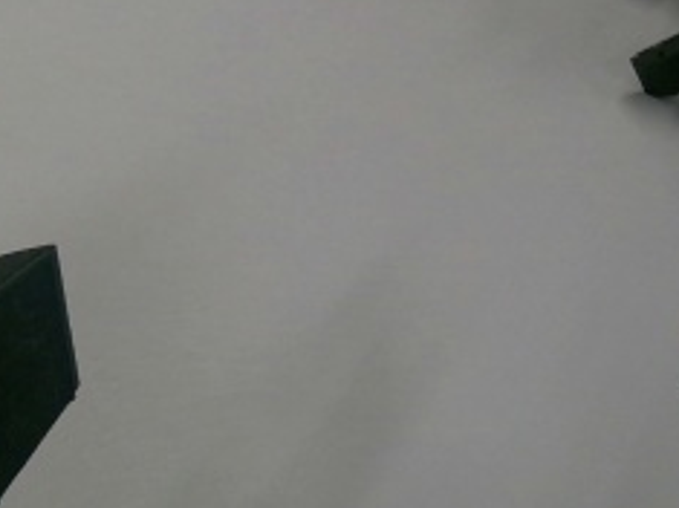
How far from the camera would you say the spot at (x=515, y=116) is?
261 millimetres
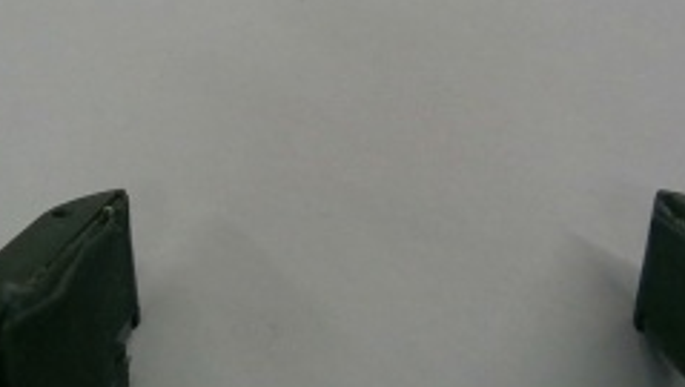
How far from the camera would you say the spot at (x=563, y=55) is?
129 millimetres
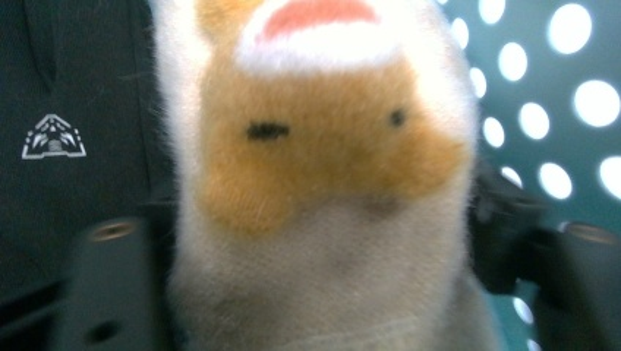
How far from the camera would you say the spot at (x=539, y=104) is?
71 millimetres
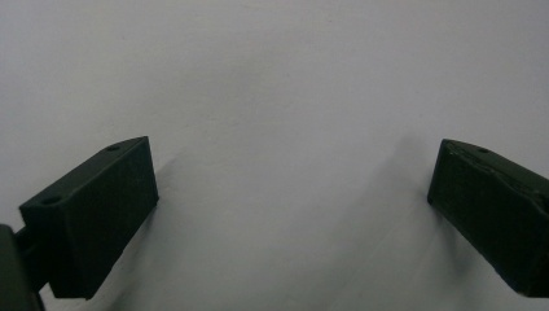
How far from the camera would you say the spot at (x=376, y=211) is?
97 millimetres
